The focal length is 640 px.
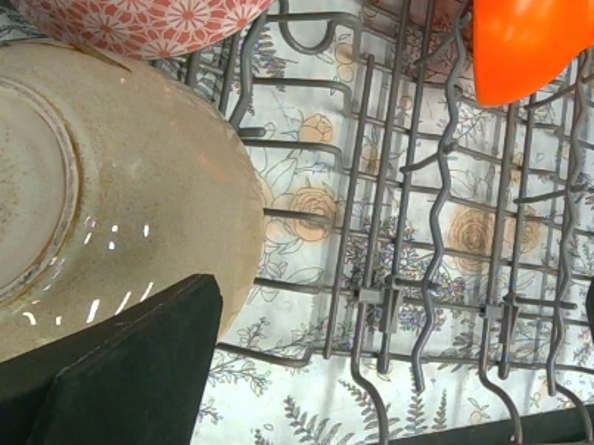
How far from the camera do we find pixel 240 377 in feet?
0.97

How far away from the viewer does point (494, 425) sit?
0.36 metres

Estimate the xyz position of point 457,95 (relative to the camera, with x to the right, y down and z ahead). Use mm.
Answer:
(91, -72, 346)

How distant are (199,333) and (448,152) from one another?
0.22 m

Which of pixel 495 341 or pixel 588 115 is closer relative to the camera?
pixel 495 341

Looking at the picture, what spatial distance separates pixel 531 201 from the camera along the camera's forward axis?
0.36m

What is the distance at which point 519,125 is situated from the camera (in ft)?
1.22

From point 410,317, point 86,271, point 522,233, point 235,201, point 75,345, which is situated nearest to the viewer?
point 75,345

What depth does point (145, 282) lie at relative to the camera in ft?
0.59

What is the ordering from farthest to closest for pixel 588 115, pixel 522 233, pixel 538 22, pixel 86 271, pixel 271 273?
pixel 588 115, pixel 522 233, pixel 271 273, pixel 538 22, pixel 86 271

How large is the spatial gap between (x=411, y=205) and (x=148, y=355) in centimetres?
23.8

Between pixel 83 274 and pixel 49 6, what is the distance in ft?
0.31

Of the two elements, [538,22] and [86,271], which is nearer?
[86,271]

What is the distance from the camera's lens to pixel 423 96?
33.8 centimetres

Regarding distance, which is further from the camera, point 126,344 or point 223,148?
point 223,148

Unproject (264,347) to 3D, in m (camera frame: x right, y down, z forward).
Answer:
(-0.013, 0.057, 0.299)

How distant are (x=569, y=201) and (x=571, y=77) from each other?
0.284 feet

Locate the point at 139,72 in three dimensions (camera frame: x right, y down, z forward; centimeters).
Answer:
(-4.5, -4.4, 19.4)

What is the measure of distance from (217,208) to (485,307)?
20.5cm

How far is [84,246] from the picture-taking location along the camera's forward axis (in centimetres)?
16.6

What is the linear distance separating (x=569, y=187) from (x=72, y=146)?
310 mm

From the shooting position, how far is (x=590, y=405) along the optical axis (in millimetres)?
404

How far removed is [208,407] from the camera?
0.945 feet
